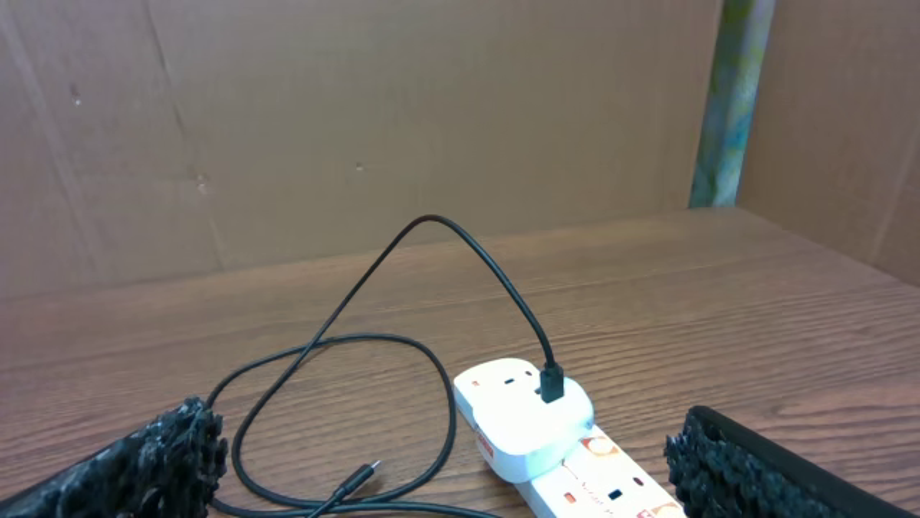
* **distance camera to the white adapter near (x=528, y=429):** 26.5 centimetres
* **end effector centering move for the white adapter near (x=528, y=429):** Right by 4.0 centimetres, down by 12.8 centimetres
